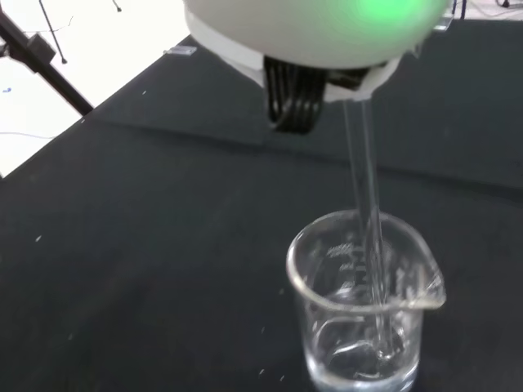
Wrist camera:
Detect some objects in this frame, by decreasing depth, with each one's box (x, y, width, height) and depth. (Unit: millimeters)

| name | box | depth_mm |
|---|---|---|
| black tripod | [0, 6, 93, 110] | 564 |
| clear glass beaker | [287, 211, 158, 181] | 290 |

